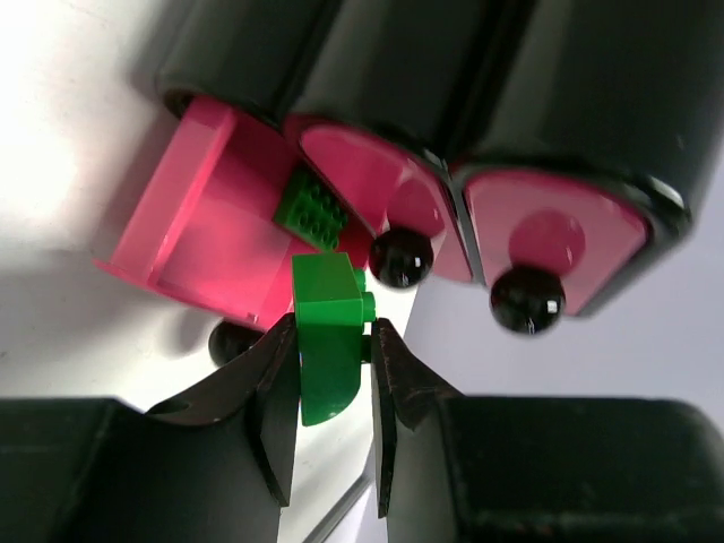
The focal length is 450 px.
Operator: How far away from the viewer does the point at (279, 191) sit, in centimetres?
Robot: 24.5 centimetres
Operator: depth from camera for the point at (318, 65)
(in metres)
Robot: 0.130 metres
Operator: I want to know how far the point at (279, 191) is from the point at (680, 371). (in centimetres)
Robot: 57.6 centimetres
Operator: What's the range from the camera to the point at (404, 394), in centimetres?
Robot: 8.1 centimetres
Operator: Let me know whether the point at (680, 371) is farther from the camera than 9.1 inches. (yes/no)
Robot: yes
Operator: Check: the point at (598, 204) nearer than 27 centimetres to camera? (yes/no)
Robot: yes
